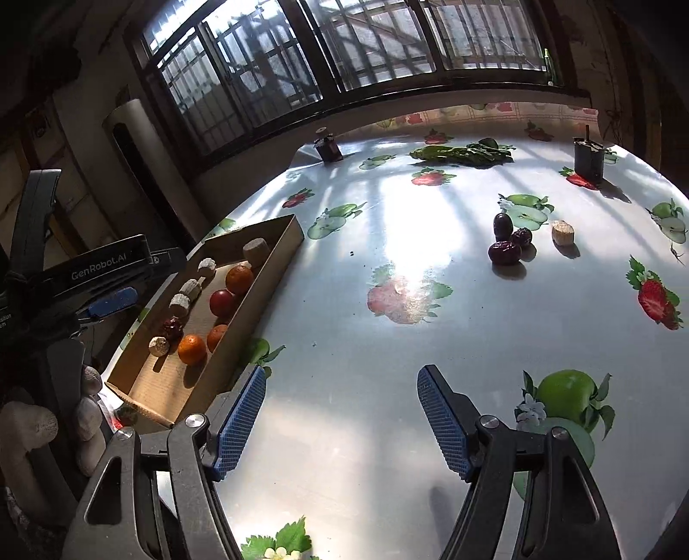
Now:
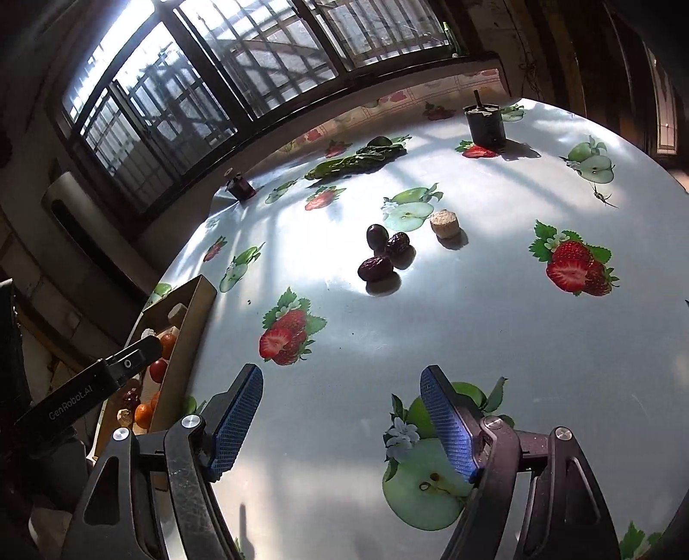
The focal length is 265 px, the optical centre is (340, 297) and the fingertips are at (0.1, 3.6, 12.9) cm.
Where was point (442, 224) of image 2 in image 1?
[563, 232]
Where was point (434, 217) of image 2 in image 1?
[555, 224]
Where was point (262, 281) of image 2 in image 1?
[367, 237]
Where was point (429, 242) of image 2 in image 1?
[547, 245]
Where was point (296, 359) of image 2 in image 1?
[418, 319]
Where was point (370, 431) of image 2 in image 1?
[501, 404]
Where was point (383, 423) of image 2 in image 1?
[514, 398]
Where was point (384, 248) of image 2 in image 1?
[510, 238]
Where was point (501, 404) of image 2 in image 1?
[607, 396]
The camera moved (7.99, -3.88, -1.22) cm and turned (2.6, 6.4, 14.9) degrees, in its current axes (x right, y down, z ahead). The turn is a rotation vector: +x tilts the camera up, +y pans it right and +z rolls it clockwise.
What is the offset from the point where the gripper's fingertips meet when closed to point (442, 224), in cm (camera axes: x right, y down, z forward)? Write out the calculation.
Same point in image 1: (563, 232)
Lens distortion: too large to triangulate
Depth by eye ≈ 21.8 cm
Right of the camera ≈ 9.2 cm
Down from the camera ≈ -6.5 cm
Offset = (right, down, depth) − fingertips = (9.2, -6.5, 21.8) − (0.1, 3.6, 12.9) = (9.1, -10.1, 8.9) cm
Between the fingers? no
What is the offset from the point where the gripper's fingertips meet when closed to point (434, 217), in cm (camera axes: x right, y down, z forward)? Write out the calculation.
Same point in image 1: (555, 224)
Lens distortion: too large to triangulate
Depth by eye ≈ 23.1 cm
Right of the camera ≈ 8.9 cm
Down from the camera ≈ -7.6 cm
Offset = (right, down, depth) − fingertips = (8.9, -7.6, 23.1) − (0.1, 3.6, 12.9) = (8.8, -11.2, 10.2) cm
Between the fingers? no
